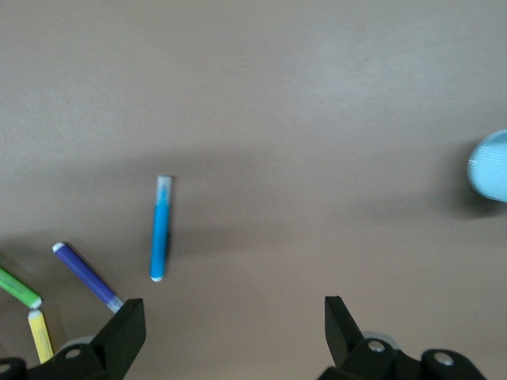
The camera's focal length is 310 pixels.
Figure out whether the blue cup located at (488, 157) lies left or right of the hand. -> Right.
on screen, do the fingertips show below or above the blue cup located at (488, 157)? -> Below.
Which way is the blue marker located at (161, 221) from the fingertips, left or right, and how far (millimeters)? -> 99 mm left.
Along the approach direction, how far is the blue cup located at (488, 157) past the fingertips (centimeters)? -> About 16.9 cm.
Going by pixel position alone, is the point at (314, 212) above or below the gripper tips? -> Above.
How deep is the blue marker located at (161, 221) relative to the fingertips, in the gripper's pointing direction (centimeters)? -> About 20.3 cm.
